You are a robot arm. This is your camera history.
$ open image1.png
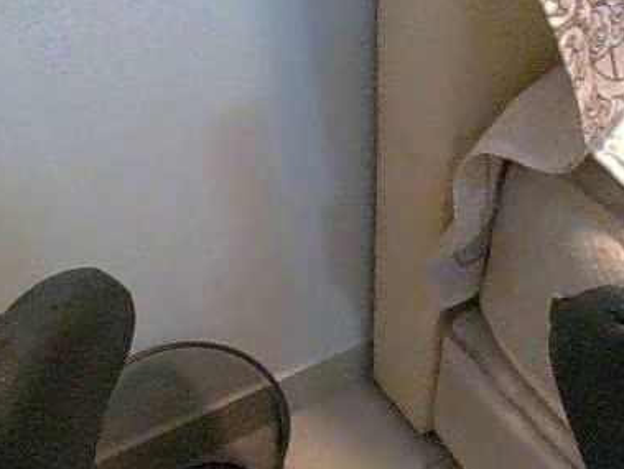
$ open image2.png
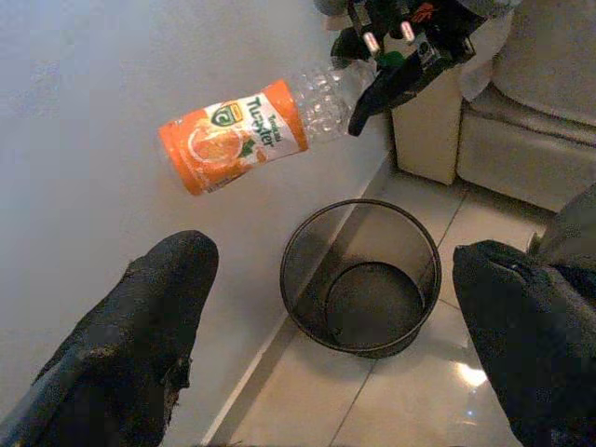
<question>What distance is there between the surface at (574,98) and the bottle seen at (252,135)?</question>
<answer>21.8 in.</answer>
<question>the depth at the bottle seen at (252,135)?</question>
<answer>10.3 in.</answer>
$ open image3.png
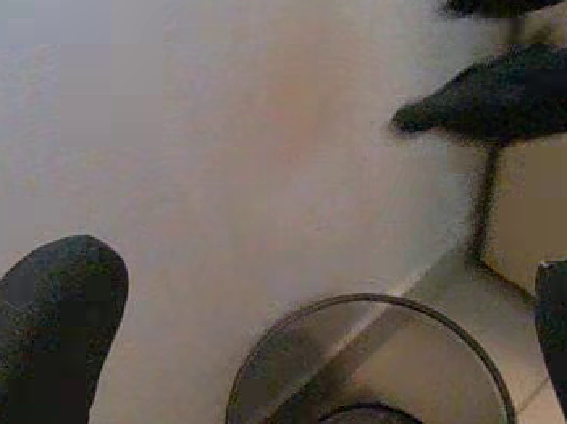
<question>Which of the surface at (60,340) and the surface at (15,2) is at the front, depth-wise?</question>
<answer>The surface at (60,340).</answer>
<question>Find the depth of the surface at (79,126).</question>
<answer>13.5 in.</answer>
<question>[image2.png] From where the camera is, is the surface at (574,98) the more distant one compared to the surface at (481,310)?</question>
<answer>Yes.</answer>
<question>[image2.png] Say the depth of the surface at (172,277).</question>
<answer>3.0 in.</answer>
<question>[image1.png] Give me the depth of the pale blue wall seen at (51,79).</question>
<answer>24.4 in.</answer>
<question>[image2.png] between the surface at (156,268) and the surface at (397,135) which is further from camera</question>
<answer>The surface at (397,135).</answer>
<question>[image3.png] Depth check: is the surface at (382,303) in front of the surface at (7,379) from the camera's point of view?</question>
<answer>No.</answer>
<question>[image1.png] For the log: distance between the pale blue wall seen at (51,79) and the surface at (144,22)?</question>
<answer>4.0 in.</answer>
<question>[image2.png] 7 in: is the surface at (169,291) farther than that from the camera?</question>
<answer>No.</answer>
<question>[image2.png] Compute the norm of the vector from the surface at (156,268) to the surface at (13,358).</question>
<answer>13.8 in.</answer>
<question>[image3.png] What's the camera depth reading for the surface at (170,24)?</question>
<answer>13.7 in.</answer>
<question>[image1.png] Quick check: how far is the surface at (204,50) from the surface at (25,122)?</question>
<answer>7.3 in.</answer>
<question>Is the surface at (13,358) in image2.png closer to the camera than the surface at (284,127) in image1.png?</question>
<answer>Yes.</answer>
